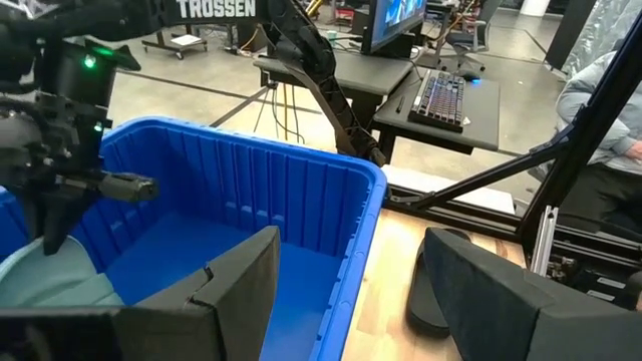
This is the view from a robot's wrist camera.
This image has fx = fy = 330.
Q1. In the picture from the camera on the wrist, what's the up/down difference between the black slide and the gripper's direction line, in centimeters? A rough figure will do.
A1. down by 29

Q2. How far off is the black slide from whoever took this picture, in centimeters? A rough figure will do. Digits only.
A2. 47

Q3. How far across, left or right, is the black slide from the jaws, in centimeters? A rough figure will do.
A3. right by 14

